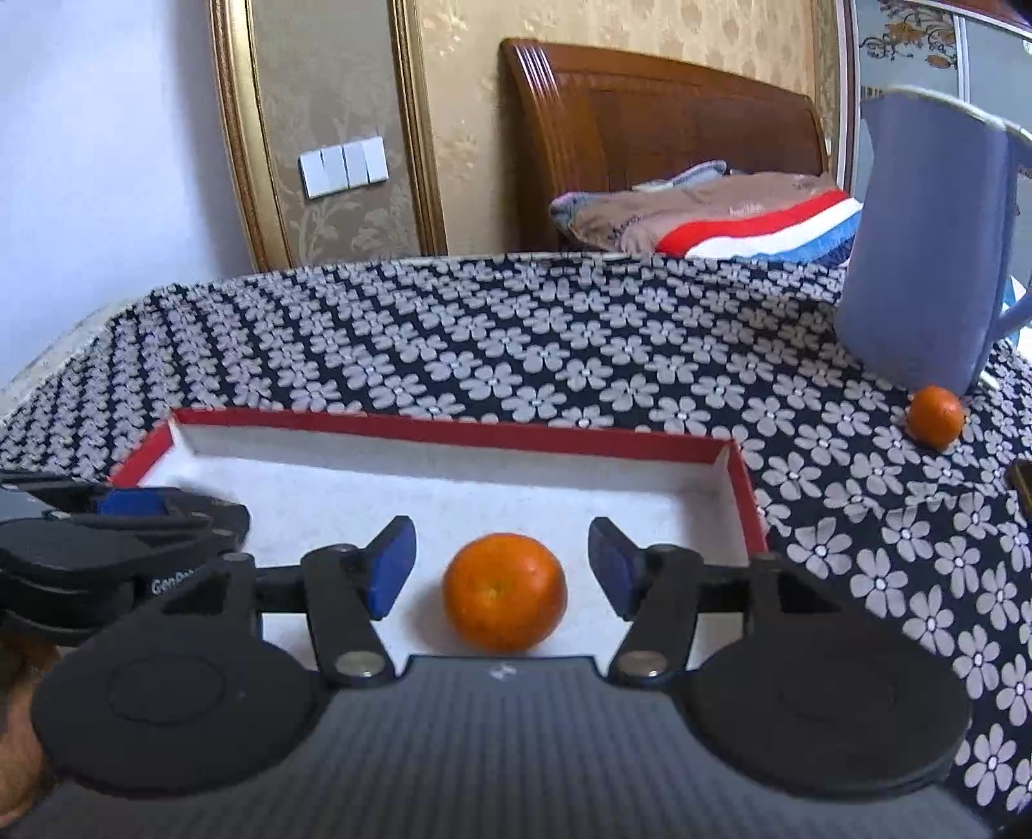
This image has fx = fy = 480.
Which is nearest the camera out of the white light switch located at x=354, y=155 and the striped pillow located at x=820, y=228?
That's the white light switch.
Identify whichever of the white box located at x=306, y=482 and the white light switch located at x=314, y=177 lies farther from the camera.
The white light switch, it's more distant.
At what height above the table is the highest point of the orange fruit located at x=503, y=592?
It reaches 38 mm.
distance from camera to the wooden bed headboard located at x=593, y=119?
1030 mm, roughly.
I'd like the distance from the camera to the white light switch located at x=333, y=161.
Estimated at 815 mm.
